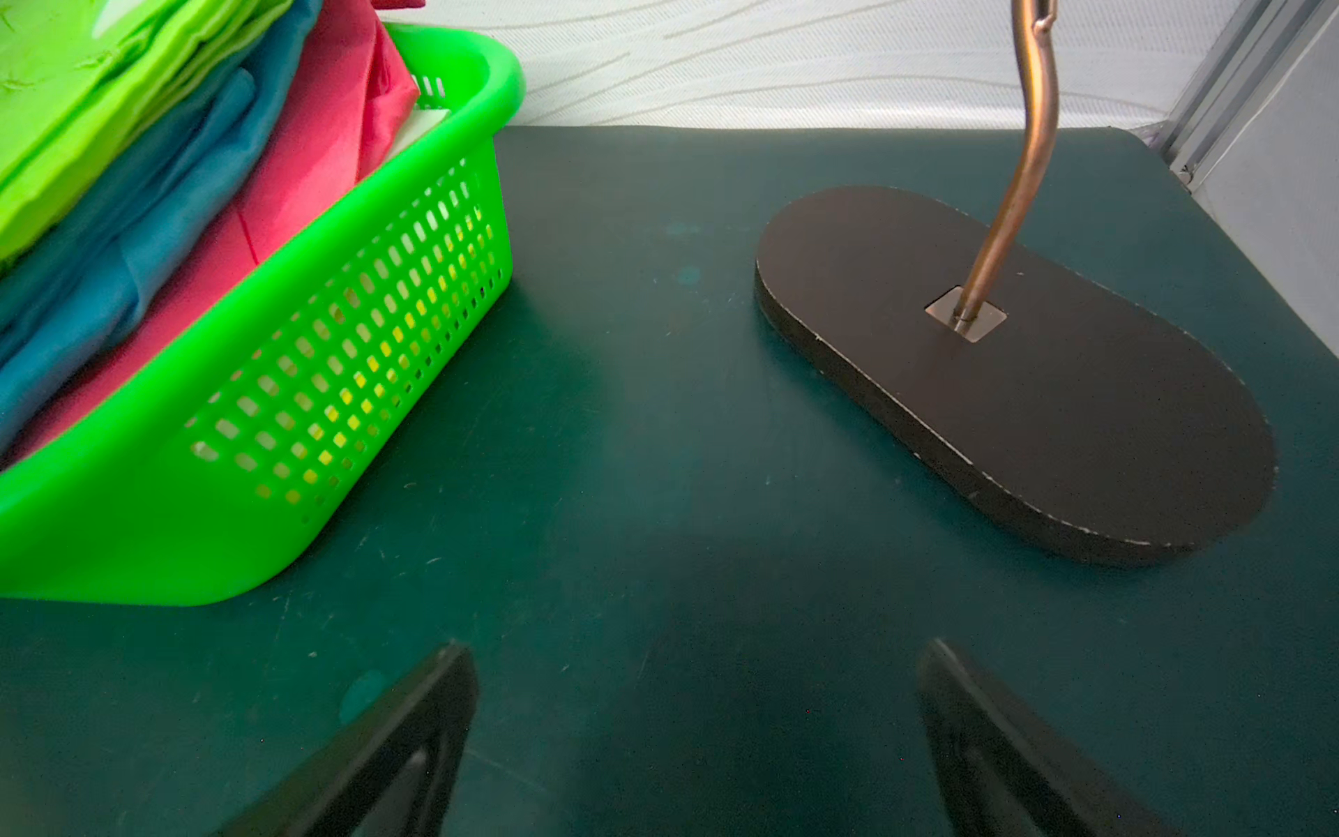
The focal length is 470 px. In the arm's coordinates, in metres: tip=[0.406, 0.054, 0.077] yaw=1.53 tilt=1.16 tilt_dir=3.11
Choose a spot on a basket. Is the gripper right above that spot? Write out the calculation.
Basket: pixel (326, 349)
Spot straight below the gripper: (686, 732)
Gap right in the picture: about -0.124 m
Gap up in the picture: about 0.098 m
Picture right, in the arm's axes = (cos(yaw), sin(yaw)) = (cos(1.53), sin(1.53)) = (0.041, 0.999)
Picture up, in the arm's axes = (-sin(yaw), cos(yaw)) = (-0.999, 0.041)
Move = gap right * picture right + gap up * picture up = -0.124 * (0.041, 0.999) + 0.098 * (-0.999, 0.041) = (-0.103, -0.120) m
New position = tip + move = (0.406, 0.054) + (-0.103, -0.120) = (0.303, -0.066) m
Length of the move = sqrt((-0.103)^2 + (-0.120)^2) = 0.158 m
Lined up (within 0.02 m)? 0.158 >= 0.02, so no
